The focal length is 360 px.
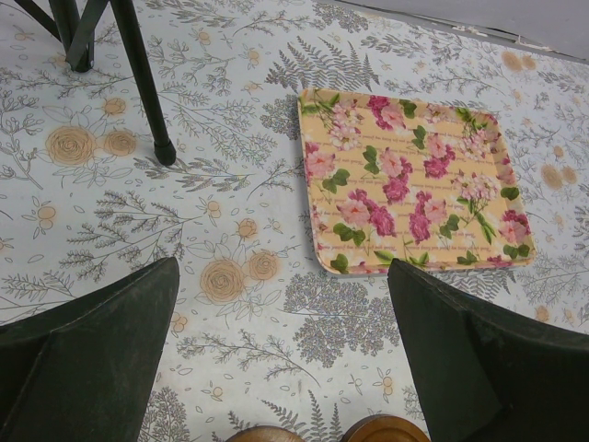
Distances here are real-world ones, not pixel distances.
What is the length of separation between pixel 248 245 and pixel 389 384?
19.2cm

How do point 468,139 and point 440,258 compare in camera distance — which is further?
point 468,139

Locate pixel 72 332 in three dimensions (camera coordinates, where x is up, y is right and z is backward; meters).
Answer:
(-0.023, -0.046, -0.076)

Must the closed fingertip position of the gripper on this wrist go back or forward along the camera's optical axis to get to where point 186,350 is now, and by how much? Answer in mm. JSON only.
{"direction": "forward", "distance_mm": 152}

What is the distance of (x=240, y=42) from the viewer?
0.41m

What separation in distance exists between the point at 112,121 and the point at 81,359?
0.31 m

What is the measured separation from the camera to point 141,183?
331 millimetres

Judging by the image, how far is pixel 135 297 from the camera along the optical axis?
107 millimetres

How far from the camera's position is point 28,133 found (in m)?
0.31

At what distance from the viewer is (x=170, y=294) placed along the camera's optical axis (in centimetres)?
14.0

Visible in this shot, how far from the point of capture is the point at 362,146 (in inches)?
16.51

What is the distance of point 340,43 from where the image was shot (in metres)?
0.47

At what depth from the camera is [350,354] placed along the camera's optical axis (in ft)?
1.13

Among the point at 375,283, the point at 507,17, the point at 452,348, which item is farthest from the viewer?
the point at 507,17

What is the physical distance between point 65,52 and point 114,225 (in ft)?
0.52

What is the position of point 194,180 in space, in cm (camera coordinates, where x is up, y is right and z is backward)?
(4.3, -8.9, -34.8)

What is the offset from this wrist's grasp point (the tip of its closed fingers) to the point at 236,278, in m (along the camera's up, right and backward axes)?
(-0.032, -0.046, -0.183)

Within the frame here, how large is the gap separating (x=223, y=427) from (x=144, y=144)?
0.857 feet

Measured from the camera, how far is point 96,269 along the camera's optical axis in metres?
0.30

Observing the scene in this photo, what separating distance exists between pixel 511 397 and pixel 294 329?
0.903 ft

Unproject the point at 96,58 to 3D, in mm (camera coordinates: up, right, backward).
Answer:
(164, -189, -354)

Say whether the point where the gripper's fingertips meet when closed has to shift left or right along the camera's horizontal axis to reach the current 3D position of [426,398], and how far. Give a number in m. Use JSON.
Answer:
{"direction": "right", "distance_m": 0.045}

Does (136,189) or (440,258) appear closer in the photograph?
(136,189)

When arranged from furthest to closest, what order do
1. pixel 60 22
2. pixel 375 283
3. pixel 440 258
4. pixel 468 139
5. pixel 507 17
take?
pixel 507 17
pixel 468 139
pixel 440 258
pixel 375 283
pixel 60 22

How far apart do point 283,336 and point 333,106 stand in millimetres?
266

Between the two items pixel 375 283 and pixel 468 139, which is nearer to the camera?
pixel 375 283

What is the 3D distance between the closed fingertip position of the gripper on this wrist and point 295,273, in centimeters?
20.5
